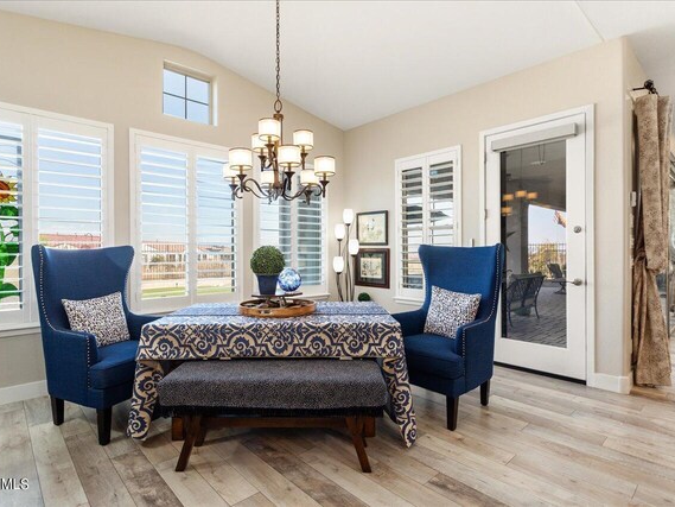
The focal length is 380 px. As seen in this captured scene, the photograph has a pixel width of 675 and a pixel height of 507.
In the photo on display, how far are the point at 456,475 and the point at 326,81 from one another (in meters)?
3.94

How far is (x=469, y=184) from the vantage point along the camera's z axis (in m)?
4.13

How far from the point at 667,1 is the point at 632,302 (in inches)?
91.7

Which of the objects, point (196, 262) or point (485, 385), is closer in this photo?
point (485, 385)

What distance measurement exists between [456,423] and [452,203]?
2.44 m

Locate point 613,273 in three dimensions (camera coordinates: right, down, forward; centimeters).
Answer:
(231, 17, 324)

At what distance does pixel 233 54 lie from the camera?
396cm

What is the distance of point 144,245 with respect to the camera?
12.0 ft

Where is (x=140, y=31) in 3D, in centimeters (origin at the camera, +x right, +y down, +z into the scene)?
(-188, -212, 352)

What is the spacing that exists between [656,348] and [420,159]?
9.46ft

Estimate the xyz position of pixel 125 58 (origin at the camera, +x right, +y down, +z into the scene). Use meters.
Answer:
(-2.06, -1.88, 3.56)

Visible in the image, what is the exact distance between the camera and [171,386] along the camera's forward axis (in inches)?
79.6

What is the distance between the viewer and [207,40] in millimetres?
3752

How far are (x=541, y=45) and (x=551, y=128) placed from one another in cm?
71

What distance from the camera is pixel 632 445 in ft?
7.82

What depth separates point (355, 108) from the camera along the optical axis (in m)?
4.86

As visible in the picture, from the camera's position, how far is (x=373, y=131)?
516cm

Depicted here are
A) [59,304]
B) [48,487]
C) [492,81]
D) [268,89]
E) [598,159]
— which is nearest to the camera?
[48,487]

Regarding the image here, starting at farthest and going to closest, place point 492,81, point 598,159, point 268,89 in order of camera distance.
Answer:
point 268,89 > point 492,81 > point 598,159

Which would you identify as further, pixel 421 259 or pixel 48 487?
pixel 421 259

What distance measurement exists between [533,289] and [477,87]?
2.17 meters

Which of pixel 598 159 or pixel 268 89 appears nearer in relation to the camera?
pixel 598 159

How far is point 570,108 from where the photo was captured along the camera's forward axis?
343 cm
